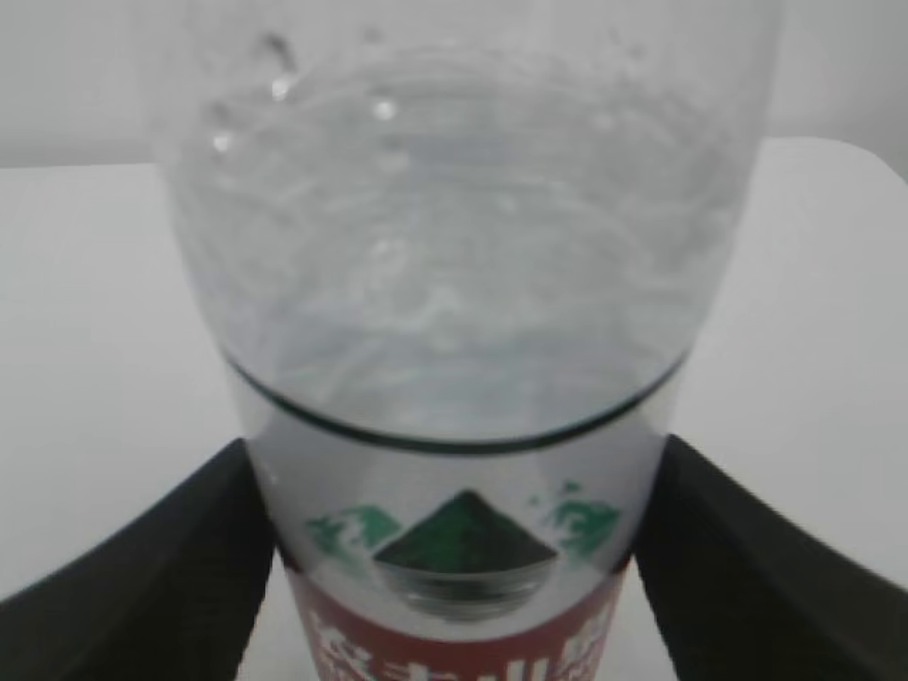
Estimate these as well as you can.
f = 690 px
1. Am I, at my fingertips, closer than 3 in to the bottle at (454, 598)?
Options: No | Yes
Yes
